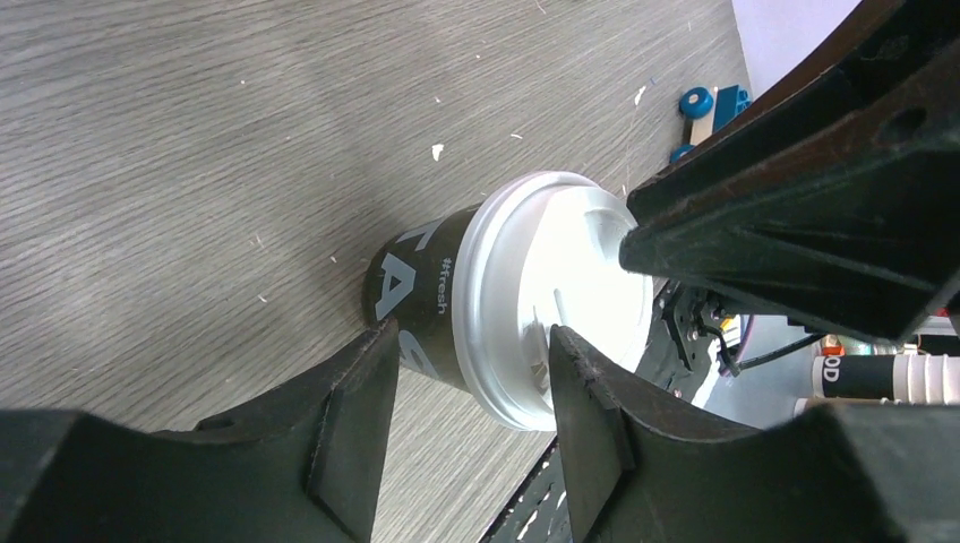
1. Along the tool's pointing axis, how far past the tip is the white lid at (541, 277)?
Around 0.3 inches forward.
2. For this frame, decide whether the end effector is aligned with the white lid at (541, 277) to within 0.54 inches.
No.
